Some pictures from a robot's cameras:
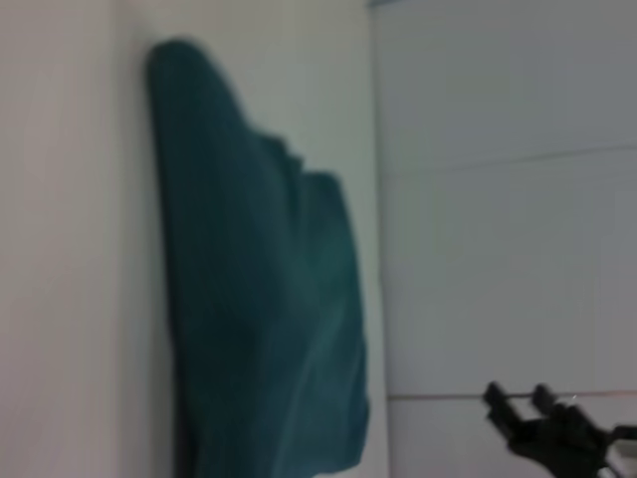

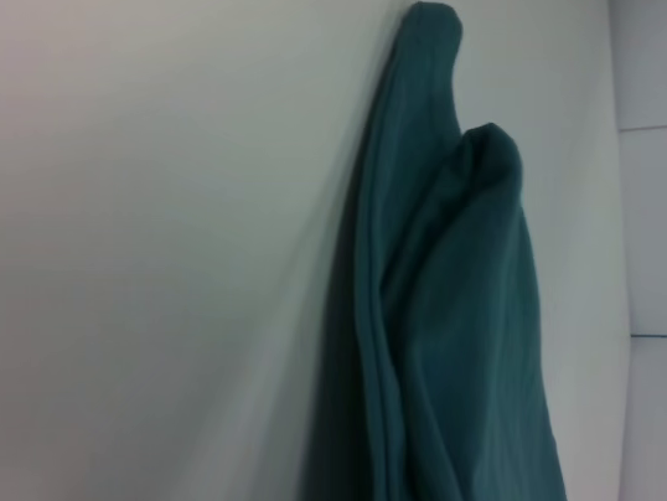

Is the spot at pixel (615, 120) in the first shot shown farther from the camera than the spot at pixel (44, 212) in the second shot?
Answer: Yes.
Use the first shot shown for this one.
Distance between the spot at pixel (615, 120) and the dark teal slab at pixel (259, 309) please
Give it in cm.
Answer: 87.1 cm.
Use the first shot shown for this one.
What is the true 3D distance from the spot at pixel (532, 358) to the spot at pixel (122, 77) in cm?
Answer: 73.9 cm.
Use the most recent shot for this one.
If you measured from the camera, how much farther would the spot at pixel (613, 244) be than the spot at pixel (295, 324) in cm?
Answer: 74.6 cm.
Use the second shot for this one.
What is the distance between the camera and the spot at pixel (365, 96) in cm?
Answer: 22.3 cm.
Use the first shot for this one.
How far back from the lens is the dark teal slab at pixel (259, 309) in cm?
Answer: 27.6 cm.
